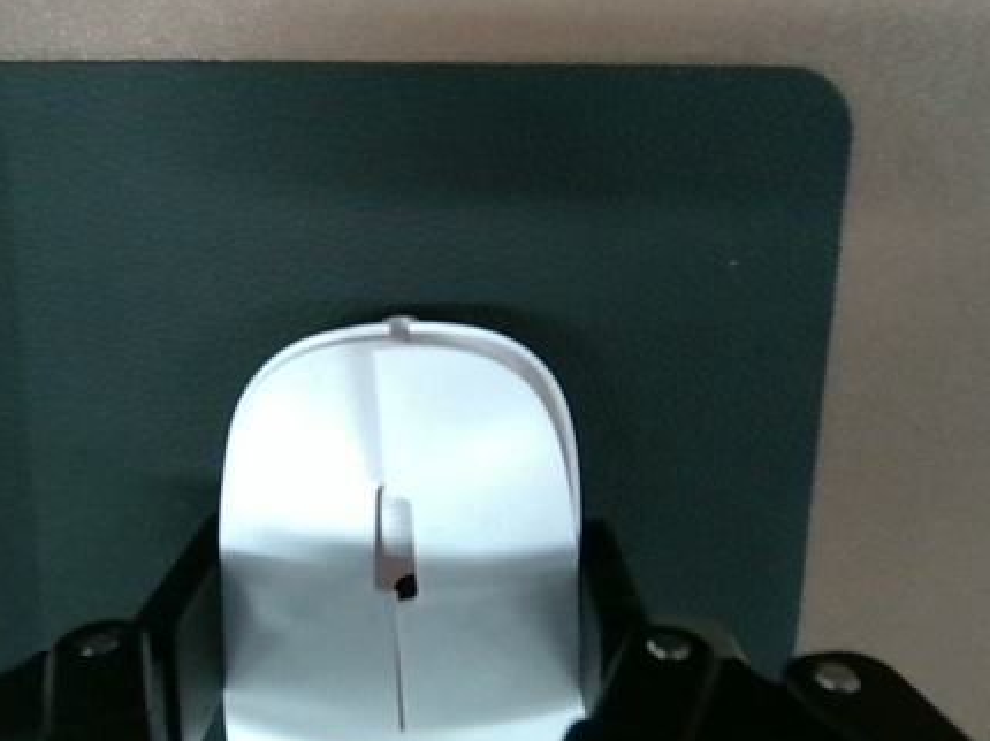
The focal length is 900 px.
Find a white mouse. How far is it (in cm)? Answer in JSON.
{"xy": [401, 516], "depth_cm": 14.3}
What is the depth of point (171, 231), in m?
0.15
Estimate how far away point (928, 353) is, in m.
0.15
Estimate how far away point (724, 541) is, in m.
0.16
